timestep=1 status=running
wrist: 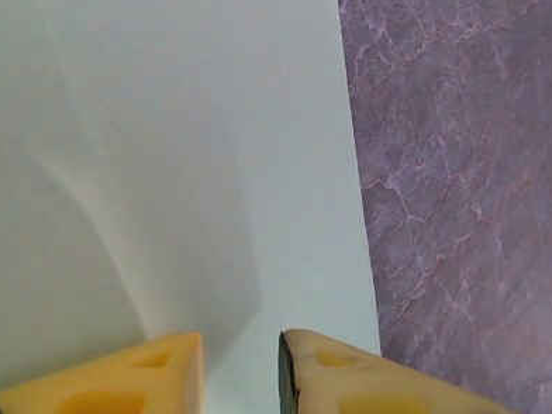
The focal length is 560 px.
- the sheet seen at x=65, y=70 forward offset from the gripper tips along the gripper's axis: 1.0 centimeters
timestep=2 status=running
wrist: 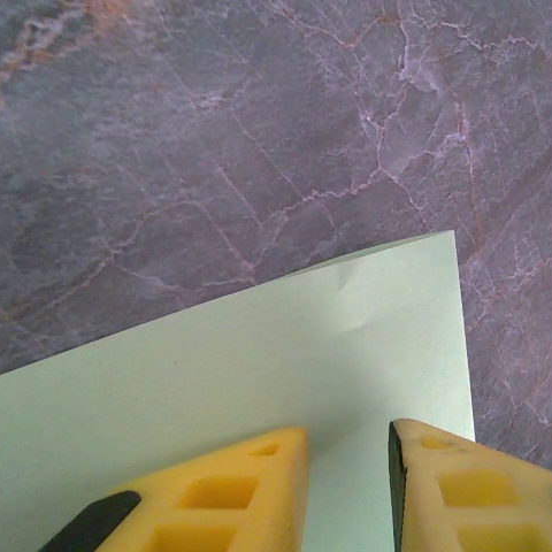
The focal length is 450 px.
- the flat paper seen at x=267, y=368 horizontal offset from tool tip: left: 1.6 centimeters
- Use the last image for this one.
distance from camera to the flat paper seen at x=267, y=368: 8.8 centimeters
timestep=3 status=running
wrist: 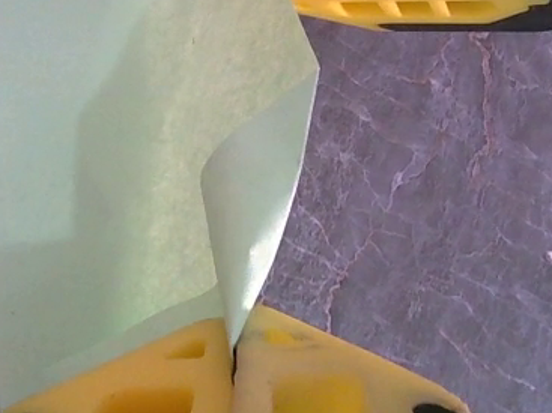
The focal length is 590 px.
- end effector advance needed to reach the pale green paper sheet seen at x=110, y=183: 4.9 centimeters
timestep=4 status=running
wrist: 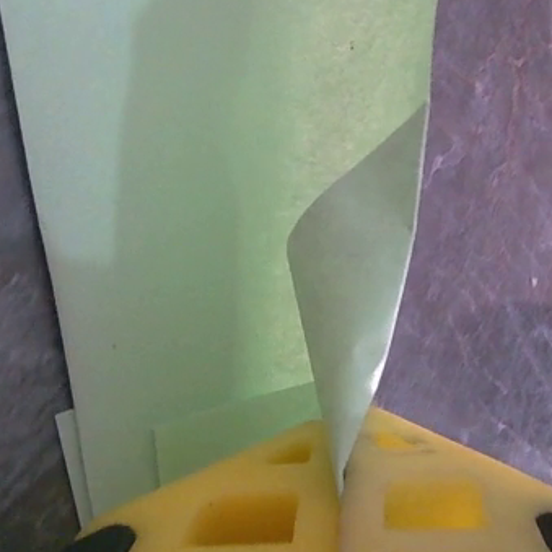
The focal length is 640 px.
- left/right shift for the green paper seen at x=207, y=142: left: 2.6 centimeters
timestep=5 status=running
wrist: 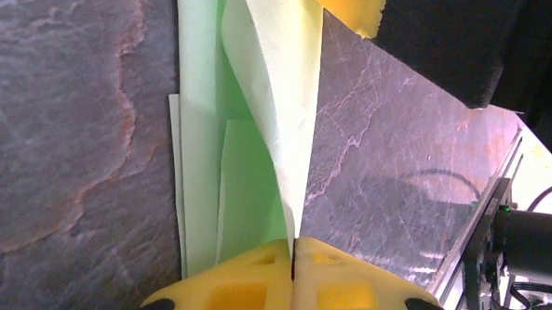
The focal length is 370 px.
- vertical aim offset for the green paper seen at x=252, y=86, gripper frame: up: 4.0 centimeters
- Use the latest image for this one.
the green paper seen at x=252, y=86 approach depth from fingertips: 1.8 centimeters
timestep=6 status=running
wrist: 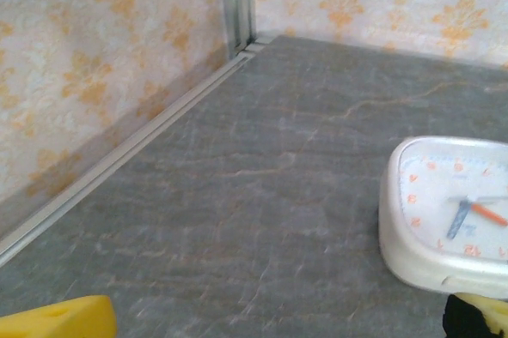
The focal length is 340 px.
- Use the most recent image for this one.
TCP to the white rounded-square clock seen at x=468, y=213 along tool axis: 9.6 centimeters
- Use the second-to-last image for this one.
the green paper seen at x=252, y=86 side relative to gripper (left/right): left
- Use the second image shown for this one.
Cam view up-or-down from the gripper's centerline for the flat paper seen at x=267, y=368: up
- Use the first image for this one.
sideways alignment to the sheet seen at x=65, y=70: left: 2.5 centimeters
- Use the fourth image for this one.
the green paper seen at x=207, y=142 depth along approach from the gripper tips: 4.0 centimeters
